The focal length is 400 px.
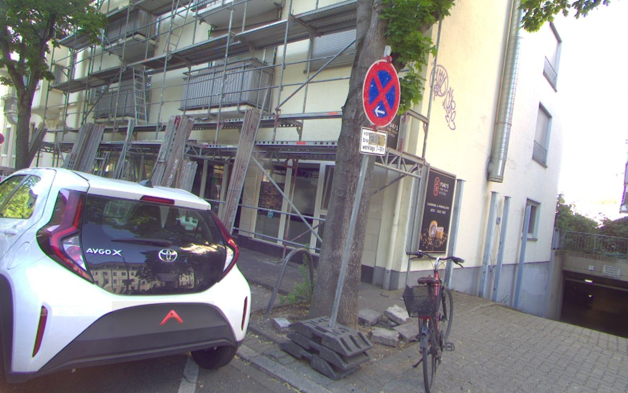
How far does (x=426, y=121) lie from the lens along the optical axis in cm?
650

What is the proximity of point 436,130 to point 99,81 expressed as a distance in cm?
1478

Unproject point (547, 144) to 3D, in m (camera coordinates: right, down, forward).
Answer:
(8.66, -1.87, 14.22)

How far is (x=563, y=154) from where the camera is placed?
52.2 ft

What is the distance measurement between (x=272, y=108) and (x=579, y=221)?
17491mm

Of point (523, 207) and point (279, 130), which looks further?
point (523, 207)

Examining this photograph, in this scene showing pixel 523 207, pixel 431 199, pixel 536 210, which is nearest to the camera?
pixel 431 199

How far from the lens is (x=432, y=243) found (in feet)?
24.4

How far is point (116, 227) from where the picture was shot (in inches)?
114

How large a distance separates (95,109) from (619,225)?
28128 mm

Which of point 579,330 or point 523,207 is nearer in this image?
point 523,207

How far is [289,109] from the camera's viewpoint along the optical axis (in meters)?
9.83

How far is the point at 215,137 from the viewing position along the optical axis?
39.0 ft

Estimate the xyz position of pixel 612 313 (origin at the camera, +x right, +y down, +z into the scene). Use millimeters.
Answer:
(20205, 7584, 25376)

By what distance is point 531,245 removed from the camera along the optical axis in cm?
1355

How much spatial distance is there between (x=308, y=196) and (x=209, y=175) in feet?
11.4

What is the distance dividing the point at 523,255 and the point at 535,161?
10.4 feet

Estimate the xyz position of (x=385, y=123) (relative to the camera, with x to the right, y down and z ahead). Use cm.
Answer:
(71, -69, 389)

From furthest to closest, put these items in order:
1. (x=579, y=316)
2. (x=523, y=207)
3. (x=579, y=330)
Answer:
(x=579, y=316)
(x=579, y=330)
(x=523, y=207)

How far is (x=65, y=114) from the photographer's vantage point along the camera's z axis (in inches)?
844

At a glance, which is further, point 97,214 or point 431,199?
point 431,199

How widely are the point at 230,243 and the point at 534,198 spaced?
12.9 metres

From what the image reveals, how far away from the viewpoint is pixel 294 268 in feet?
27.9
